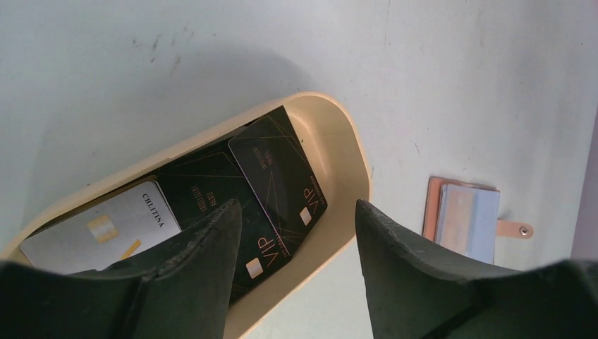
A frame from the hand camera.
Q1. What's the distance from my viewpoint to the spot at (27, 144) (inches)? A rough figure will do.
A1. 5in

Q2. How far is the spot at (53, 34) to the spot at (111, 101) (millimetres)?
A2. 36mm

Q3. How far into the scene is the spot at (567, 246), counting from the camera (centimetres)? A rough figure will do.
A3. 60cm

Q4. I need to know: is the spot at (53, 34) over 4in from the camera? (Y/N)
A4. Y

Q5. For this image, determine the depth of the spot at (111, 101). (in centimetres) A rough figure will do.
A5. 15cm

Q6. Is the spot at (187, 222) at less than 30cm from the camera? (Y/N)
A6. Y

